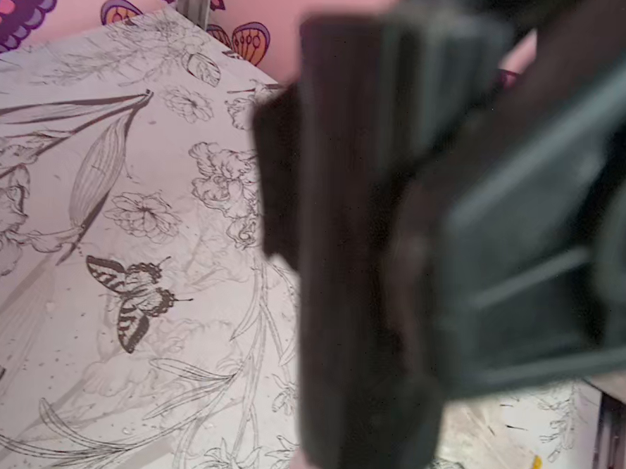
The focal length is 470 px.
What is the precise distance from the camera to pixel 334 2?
628 mm

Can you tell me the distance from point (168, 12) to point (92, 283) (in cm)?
44.1

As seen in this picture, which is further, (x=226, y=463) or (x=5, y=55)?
(x=5, y=55)

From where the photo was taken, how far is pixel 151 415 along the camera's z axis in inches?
13.15

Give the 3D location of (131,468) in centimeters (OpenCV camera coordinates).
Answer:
(-11.8, 14.4, 30.9)

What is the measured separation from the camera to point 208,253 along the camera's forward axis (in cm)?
44.0

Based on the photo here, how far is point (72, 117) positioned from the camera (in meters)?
0.50

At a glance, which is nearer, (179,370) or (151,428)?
(151,428)

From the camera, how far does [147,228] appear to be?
440 mm

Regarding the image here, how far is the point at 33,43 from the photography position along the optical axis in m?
0.56

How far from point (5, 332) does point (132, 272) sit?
0.10m

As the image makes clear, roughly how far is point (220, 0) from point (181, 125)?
271mm

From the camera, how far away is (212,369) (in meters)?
0.37

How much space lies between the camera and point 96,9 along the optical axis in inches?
24.22

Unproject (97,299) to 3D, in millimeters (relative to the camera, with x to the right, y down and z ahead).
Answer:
(-167, 49, 380)

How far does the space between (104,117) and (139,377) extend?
0.928ft

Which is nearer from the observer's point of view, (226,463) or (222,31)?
(226,463)
